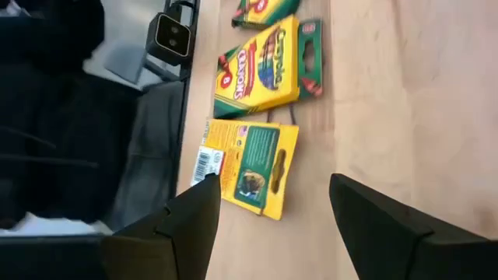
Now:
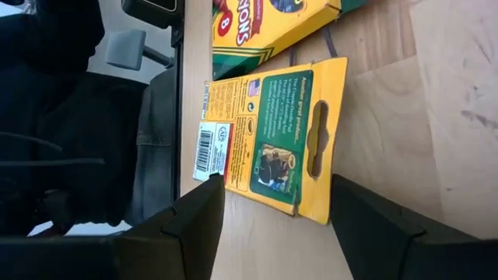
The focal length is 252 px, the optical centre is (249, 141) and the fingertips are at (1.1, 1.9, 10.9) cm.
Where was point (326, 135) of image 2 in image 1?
[283, 169]
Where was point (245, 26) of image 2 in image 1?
[240, 88]
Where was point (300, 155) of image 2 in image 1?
[267, 179]
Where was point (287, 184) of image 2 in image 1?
[258, 196]
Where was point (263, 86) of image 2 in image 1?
[249, 131]
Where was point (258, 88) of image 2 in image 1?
[245, 132]
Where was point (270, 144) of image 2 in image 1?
[250, 169]
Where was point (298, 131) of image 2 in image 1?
[267, 164]
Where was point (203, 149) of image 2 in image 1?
[201, 166]
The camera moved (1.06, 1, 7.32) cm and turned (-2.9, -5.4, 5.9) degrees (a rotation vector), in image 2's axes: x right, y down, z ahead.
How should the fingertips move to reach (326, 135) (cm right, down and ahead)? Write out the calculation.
In image 1: (283, 169)
Lens distortion: small
With the camera's turn undone = (283, 169) rotated by (2.9, 5.4, -5.9) degrees = (309, 152)
Shift in x = 309 - 326 = -17 px
Pixels from centre = 309 - 249 = 60 px
Depth = (focal length × move right - pixels from centre × move ahead) / shift = (252 × 1.06 - 60 × 7.32) / (-17) = (267.12 - 439.2) / (-17) = -172.08 / (-17) = 10.1 cm
Right of the camera = (x - centre x) × depth / focal length = (326 - 249) × 10.1 / 252 = 3.1 cm
Down from the camera = (y - centre y) × depth / focal length = (135 - 141) × 10.1 / 252 = -0.2 cm
Offset = (right, down, depth) - fingertips = (3.1, -0.2, 10.1) - (1.1, 1.9, 10.9) = (2.0, -2.1, -0.8) cm
Is that point where the fingertips would close? no
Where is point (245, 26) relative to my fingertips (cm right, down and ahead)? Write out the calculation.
In image 1: (240, 88)
Lens distortion: small
With the camera's turn undone = (240, 88) rotated by (2.9, 5.4, -5.9) degrees = (258, 75)
Shift in y = 75 - 26 = 49 px
Pixels from centre = 75 - 141 = -66 px
Depth = (focal length × move down - pixels from centre × move ahead) / shift = (252 × 1 - (-66) × 7.32) / 49 = (252 - (-483.12)) / 49 = 735.12 / 49 = 15.0 cm
Right of the camera = (x - centre x) × depth / focal length = (245 - 249) × 15.0 / 252 = -0.2 cm
Down from the camera = (y - centre y) × depth / focal length = (26 - 141) × 15.0 / 252 = -6.8 cm
Offset = (right, down, depth) - fingertips = (-0.2, -6.8, 15.0) - (1.1, 1.9, 10.9) = (-1.3, -8.7, 4.1) cm
Is that point where the fingertips would close? no
